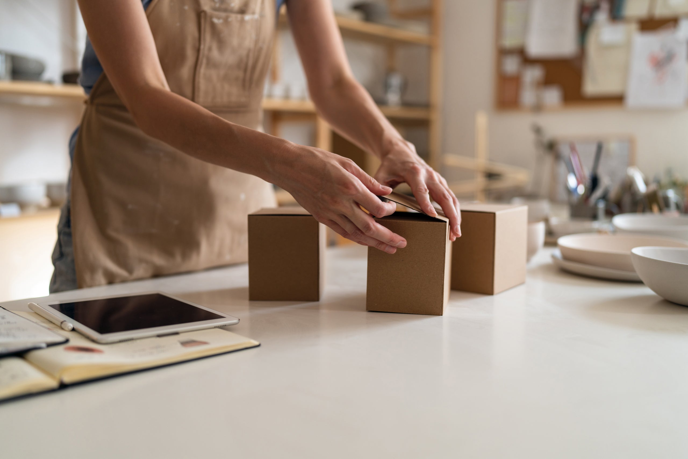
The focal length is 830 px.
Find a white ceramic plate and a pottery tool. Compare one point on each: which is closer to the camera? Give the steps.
White ceramic plate: pixel (592, 270), depth ≈ 117.3 cm
Pottery tool: pixel (596, 167), depth ≈ 179.8 cm
Comparison: 117.3 < 179.8
Closer to the camera: white ceramic plate
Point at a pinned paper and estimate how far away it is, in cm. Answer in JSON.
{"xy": [607, 59], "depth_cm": 299.8}
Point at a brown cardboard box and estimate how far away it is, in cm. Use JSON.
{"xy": [411, 264], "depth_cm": 98.1}
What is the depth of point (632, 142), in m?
2.976
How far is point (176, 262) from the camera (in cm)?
122.6
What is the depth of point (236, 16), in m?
1.265
